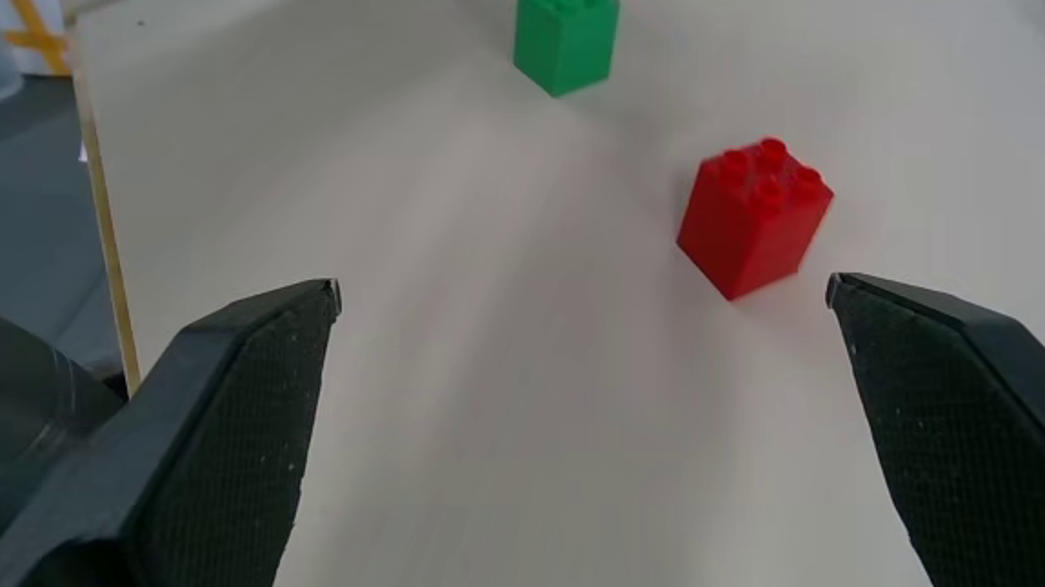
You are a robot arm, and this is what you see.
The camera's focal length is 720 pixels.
1. If a cursor moved straight across the picture from left to right, would it pass the red cube at (756, 208) before the green cube at (567, 15)?
no
2. Someone behind the camera has a finger on the red cube at (756, 208). Should I tell them to slide it left or right to reach the green cube at (567, 15)?
left
3. Zoomed in at the bottom of this image and scrolling up, which of the green cube at (567, 15) or the red cube at (756, 208) comes into view first?
the red cube
